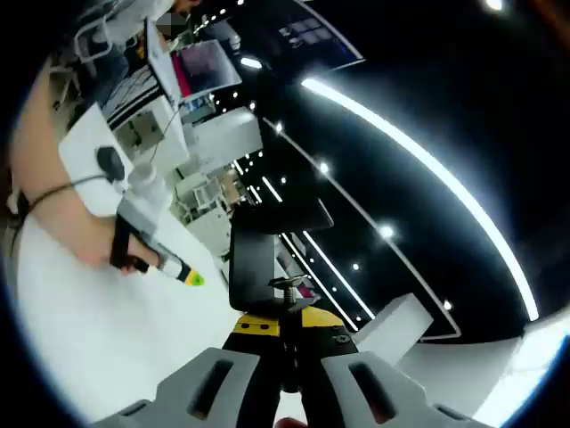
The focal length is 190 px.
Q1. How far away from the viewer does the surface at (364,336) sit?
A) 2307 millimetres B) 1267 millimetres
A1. A

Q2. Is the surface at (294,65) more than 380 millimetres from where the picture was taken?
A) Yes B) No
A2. A

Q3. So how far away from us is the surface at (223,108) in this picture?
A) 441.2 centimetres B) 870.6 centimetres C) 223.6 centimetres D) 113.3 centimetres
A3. A

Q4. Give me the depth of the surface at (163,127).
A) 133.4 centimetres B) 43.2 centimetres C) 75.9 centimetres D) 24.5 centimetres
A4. A

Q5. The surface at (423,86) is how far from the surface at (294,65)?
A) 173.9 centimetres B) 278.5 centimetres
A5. A

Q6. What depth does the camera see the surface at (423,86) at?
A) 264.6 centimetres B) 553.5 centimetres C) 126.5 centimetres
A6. C

